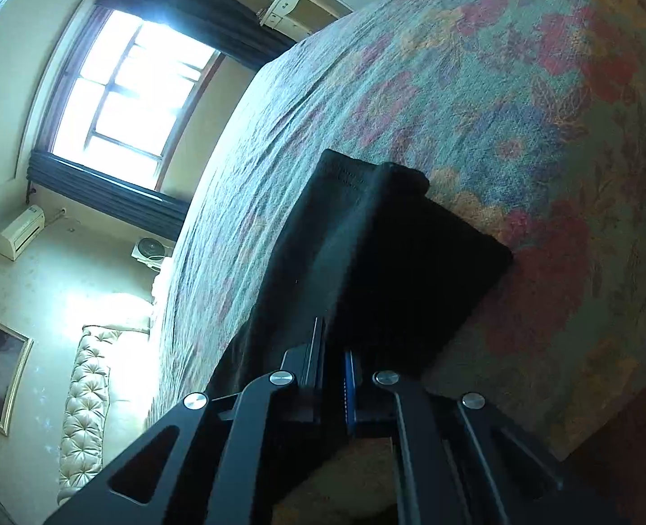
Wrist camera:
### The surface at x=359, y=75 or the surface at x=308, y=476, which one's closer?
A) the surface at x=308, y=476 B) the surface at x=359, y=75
A)

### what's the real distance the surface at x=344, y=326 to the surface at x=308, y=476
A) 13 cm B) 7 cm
A)

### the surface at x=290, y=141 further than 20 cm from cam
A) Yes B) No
A)

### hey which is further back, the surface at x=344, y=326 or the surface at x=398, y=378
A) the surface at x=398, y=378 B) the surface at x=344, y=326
B)

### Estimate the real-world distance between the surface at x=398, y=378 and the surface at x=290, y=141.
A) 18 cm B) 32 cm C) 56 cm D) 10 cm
B)

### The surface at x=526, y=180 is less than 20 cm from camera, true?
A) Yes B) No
A)

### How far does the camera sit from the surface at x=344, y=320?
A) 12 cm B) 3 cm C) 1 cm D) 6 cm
A)

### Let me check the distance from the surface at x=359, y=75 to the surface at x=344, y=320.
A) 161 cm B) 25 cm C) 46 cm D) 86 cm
B)

